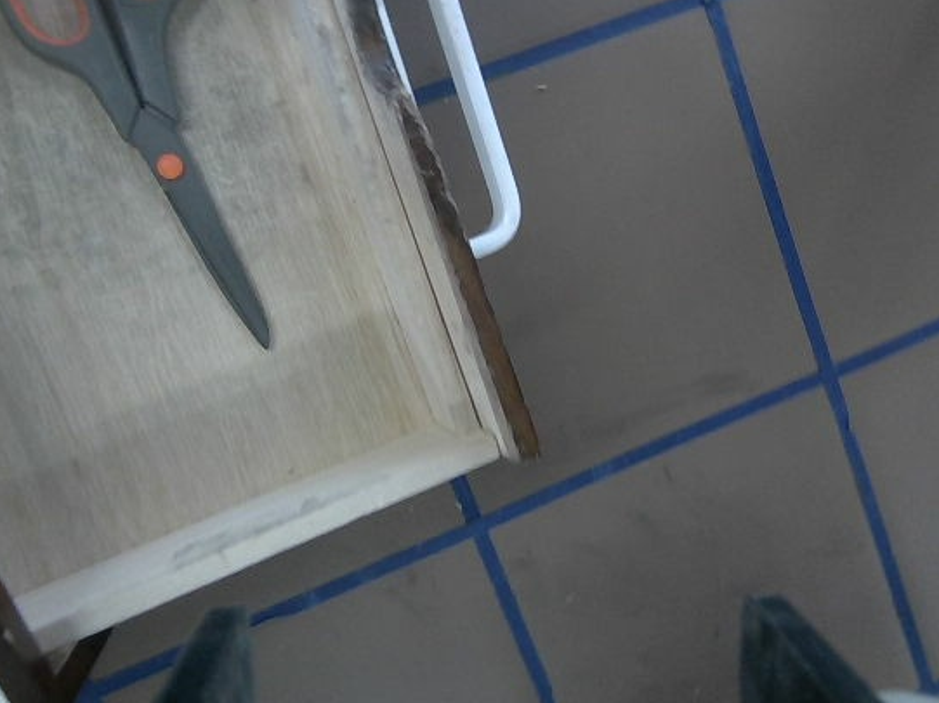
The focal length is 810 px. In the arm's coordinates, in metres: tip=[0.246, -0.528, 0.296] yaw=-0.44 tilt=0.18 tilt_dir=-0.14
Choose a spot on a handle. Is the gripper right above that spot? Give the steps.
Handle: at (89, 54)
Spot straight below the gripper: (399, 469)
Offset right in the image: about -0.108 m
Offset up in the image: about 0.157 m
Image right, in the arm's axes = (cos(yaw), sin(yaw)) = (cos(-0.44), sin(-0.44)) = (0.905, -0.426)
Image up, in the arm's axes = (-sin(yaw), cos(yaw)) = (0.426, 0.905)
Move = offset right * image right + offset up * image up = -0.108 * (0.905, -0.426) + 0.157 * (0.426, 0.905) = (-0.031, 0.188) m
New position = tip + move = (0.246, -0.528) + (-0.031, 0.188) = (0.215, -0.340) m
Length of the move = sqrt((-0.031)^2 + 0.188^2) = 0.191 m
Lined up (within 0.02 m)? 0.191 >= 0.02, so no
